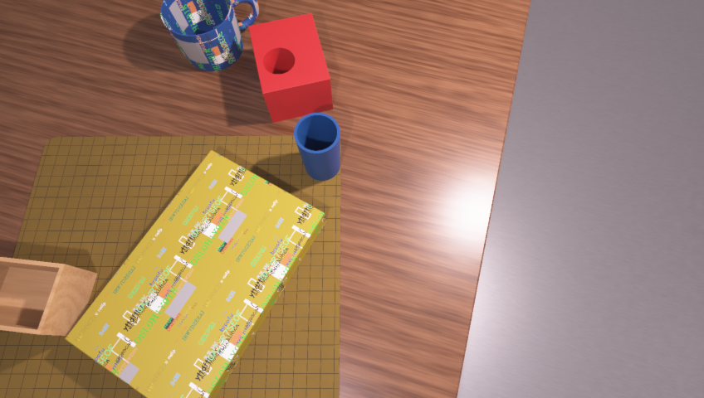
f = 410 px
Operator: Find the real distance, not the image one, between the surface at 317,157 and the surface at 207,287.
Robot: Roughly 16.8 centimeters.
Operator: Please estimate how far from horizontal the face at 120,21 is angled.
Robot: Roughly 0 deg.
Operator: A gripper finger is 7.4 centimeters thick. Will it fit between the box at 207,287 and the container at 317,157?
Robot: No.
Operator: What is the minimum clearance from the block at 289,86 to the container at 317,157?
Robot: Roughly 4.8 centimeters.
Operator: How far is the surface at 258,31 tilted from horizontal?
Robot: Roughly 0 deg.
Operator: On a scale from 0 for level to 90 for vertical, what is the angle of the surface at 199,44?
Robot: Roughly 88 deg.
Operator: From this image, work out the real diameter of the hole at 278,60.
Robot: Roughly 3.6 centimeters.
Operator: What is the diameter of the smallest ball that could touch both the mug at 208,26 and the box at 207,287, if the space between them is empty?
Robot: Roughly 12.7 centimeters.
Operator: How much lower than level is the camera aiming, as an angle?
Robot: Roughly 70 deg.
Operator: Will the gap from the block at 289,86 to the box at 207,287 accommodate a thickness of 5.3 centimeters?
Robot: Yes.
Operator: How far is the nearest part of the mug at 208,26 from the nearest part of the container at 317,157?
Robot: Roughly 16.1 centimeters.
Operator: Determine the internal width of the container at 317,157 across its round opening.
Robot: Roughly 4.0 centimeters.
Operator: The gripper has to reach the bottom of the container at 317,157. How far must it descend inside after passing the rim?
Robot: Roughly 7.2 centimeters.
